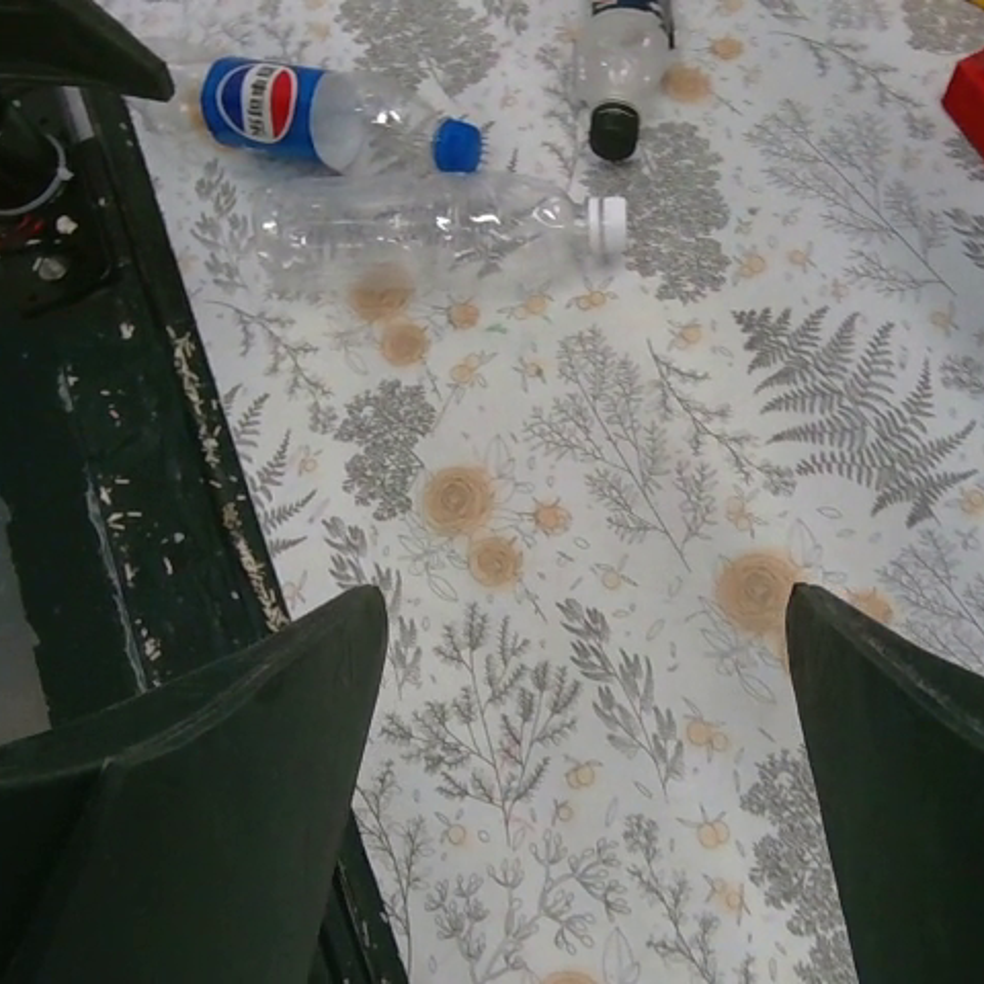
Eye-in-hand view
**How far to the left or right of where the gripper is pointing is the blue cap near column 458, row 144?**
left 3.1 in

**How far sideways must you move the gripper to be aligned with the bottle near column 626, row 39?**
right 0.7 in

**What's the spacing between the jaw tips and the white cap near column 607, row 214?**
13.4 in

**How far off is the bottle near column 626, row 39 from whoever took this picture?**
18.5 in

**How far should I advance the hand so its fingertips are level with the blue cap near column 458, row 144?**
15.0 in

